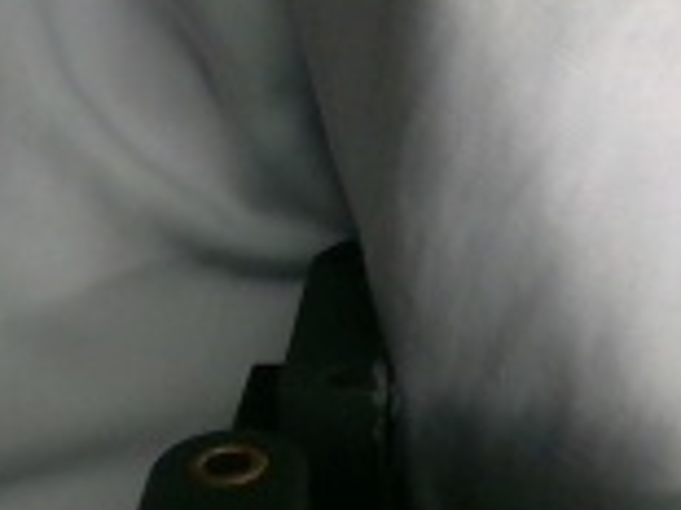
Operator: Camera-to-white garment at (46, 169) range?
Robot: About 10cm from the camera.
Operator: I'd like the distance from the camera to the spot at pixel (546, 323).
Robot: I'd estimate 7cm.
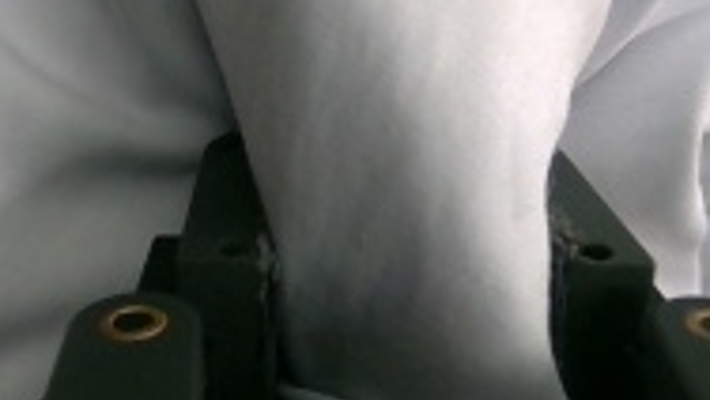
Operator: Camera-to-white cloth at (413, 69) range?
Robot: About 7cm from the camera.
Operator: I'd like the distance from the camera to the spot at pixel (455, 398).
Robot: I'd estimate 8cm.
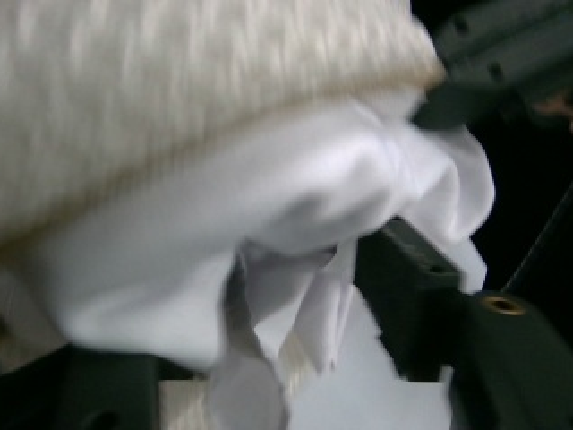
Operator: Camera-to-spot at pixel (224, 104) range?
Robot: About 6cm from the camera.
Operator: I'd like the distance from the camera to the spot at pixel (473, 369).
Robot: I'd estimate 6cm.
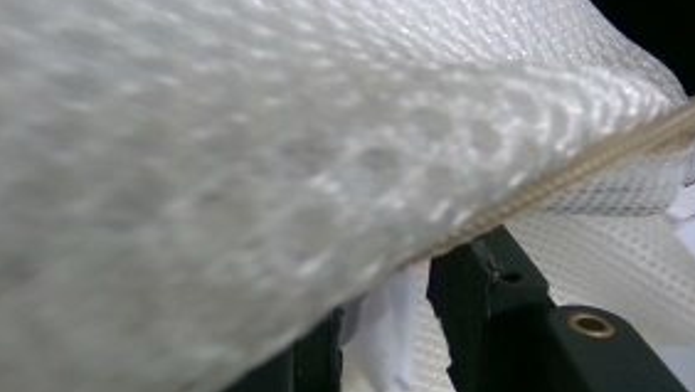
Operator: Camera-to-spot at pixel (62, 277) range?
Robot: About 7cm from the camera.
Operator: I'd like the distance from the camera to the fabric at (188, 131).
Robot: I'd estimate 8cm.
